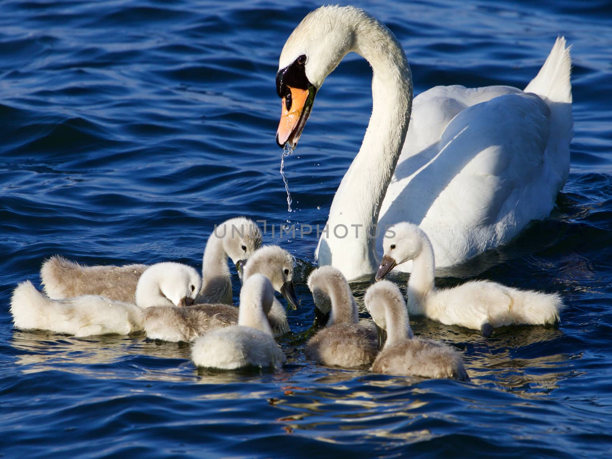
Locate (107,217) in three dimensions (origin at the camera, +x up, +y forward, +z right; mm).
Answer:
(135, 19794, -2187)

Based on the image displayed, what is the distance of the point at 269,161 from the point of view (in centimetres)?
2426

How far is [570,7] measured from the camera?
37.5 m

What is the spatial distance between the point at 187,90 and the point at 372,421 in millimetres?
20001

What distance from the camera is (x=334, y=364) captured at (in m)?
12.1

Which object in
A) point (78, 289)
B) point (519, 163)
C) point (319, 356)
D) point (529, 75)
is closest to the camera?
point (319, 356)

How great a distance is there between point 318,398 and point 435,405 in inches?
30.1

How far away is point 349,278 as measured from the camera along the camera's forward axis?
52.6 feet

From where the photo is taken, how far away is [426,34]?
116ft

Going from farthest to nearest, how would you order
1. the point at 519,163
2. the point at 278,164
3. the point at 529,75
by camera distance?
the point at 529,75, the point at 278,164, the point at 519,163

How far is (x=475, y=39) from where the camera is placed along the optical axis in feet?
114

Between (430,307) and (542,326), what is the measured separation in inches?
42.7

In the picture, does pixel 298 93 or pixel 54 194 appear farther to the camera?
pixel 54 194

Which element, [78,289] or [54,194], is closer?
[78,289]

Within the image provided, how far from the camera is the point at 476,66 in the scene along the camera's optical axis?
103 feet

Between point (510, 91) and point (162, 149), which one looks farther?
point (162, 149)

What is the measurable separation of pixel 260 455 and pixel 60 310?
3972 millimetres

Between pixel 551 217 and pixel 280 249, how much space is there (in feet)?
19.9

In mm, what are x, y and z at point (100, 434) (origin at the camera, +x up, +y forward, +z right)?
(-1156, 10139, -1158)

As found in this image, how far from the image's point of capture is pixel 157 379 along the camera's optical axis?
11.5 meters

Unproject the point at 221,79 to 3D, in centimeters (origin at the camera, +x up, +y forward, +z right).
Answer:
(255, 3053, -144)

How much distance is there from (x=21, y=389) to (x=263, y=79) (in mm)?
19660

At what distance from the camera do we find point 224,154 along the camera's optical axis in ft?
80.8
